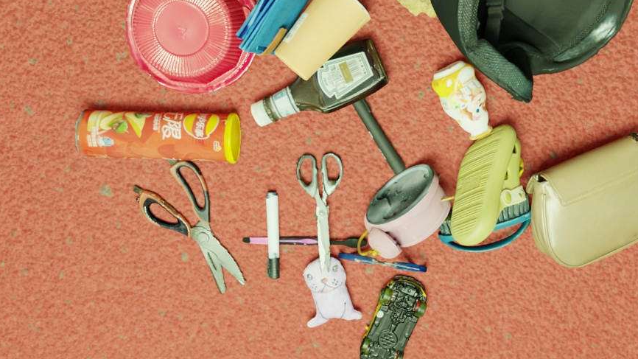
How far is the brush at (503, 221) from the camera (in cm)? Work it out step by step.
Opposite edges: (439, 239), (531, 216)
Physical size across the line of sight ~ 13.7 cm
Size in the image = sqrt((531 - 439)**2 + (239 - 216)**2) = 95 px
Focal length ~ 680 px
Distance from the camera = focal length * physical size / size in the image = 680 * 13.7 / 95 = 98.1 cm
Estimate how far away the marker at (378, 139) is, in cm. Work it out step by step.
Opposite edges: (357, 100), (401, 171)
Physical size across the line of sight ~ 12.1 cm
Size in the image = sqrt((401 - 357)**2 + (171 - 100)**2) = 84 px
Distance from the camera = focal length * physical size / size in the image = 680 * 12.1 / 84 = 98.0 cm
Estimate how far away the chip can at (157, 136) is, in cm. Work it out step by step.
Opposite edges: (75, 134), (240, 138)
Physical size across the line of sight ~ 23.5 cm
Size in the image = sqrt((240 - 75)**2 + (138 - 134)**2) = 165 px
Distance from the camera = focal length * physical size / size in the image = 680 * 23.5 / 165 = 96.8 cm
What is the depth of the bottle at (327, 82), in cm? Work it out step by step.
Opposite edges: (258, 125), (379, 56)
Physical size across the line of sight ~ 19.6 cm
Size in the image = sqrt((379 - 258)**2 + (125 - 56)**2) = 139 px
Distance from the camera = focal length * physical size / size in the image = 680 * 19.6 / 139 = 95.9 cm
